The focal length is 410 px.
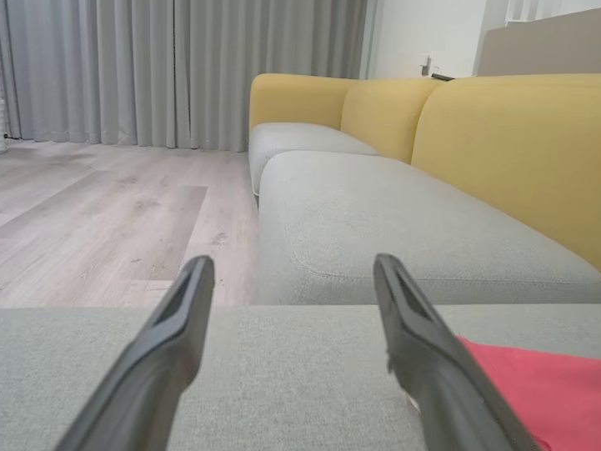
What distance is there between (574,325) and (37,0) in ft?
13.333

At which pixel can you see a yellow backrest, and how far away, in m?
[591, 159], 0.818 m

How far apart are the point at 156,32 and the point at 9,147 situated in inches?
57.46

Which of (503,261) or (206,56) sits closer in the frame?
(503,261)

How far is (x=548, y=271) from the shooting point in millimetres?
659

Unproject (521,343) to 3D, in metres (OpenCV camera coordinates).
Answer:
(0.203, 0.108, 0.374)

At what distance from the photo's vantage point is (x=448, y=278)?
0.619 m

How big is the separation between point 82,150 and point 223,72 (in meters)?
1.321

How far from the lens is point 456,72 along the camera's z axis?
1.971 meters

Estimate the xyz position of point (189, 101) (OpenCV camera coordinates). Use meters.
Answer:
(-0.959, -1.076, 3.524)

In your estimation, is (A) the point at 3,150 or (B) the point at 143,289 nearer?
(B) the point at 143,289

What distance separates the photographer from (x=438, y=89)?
5.177 ft

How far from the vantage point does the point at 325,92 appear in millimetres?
2780

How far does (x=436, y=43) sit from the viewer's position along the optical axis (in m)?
2.200

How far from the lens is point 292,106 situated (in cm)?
282.0

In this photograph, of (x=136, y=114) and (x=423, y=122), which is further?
(x=136, y=114)

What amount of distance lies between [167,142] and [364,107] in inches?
79.15

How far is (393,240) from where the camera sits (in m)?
0.683
